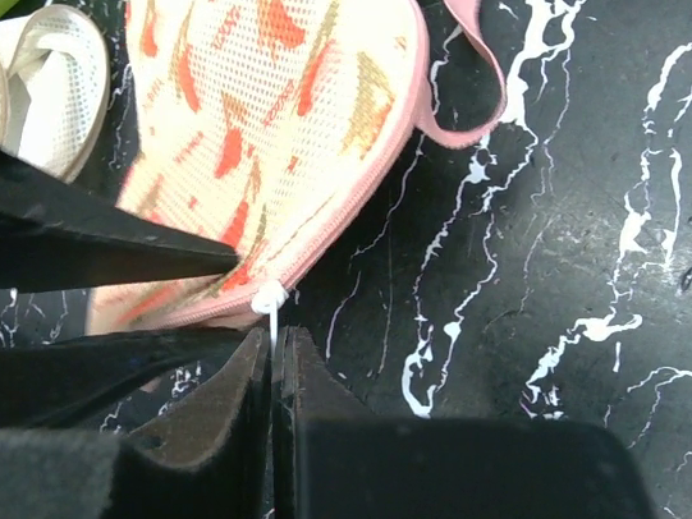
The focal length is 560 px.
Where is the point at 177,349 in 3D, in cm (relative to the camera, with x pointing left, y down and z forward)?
(4.6, 2.5, 14.8)

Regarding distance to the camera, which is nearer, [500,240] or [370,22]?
[370,22]

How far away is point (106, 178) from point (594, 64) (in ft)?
0.924

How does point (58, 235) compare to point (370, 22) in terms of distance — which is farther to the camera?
point (370, 22)

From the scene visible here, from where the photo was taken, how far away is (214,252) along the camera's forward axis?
6.60 inches

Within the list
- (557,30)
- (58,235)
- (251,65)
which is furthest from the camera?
(557,30)

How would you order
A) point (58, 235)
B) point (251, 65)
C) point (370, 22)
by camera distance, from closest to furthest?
1. point (58, 235)
2. point (370, 22)
3. point (251, 65)

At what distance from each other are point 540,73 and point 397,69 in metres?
0.103

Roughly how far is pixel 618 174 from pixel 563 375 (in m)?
0.081

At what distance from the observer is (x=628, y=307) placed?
0.707ft

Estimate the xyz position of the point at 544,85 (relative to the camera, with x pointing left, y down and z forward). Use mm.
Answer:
(-82, -72, 238)

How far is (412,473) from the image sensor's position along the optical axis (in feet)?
0.105

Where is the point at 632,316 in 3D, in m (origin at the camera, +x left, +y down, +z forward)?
(-0.107, 0.021, 0.215)

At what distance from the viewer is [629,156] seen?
22.1cm

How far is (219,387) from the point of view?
95 mm

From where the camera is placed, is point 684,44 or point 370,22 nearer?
point 370,22

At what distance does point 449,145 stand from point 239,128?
93 millimetres

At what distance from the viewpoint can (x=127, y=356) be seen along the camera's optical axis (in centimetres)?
13.6

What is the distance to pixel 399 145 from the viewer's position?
0.520 feet

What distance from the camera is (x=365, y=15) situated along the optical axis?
173mm

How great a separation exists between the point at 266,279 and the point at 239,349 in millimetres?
30

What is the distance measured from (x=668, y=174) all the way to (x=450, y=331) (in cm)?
10.2

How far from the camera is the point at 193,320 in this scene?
155 millimetres
